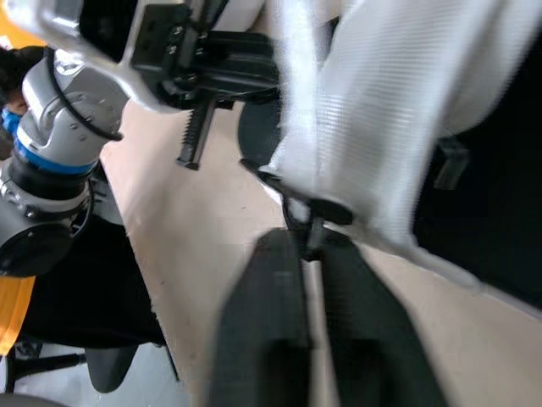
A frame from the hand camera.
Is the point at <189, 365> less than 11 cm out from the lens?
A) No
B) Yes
A)
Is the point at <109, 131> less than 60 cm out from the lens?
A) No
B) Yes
B)
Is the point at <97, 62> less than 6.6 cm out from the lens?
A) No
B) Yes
A)
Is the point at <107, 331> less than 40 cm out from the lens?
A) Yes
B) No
B)
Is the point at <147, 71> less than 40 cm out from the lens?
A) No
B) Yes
B)
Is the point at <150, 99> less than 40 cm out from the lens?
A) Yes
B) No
A)
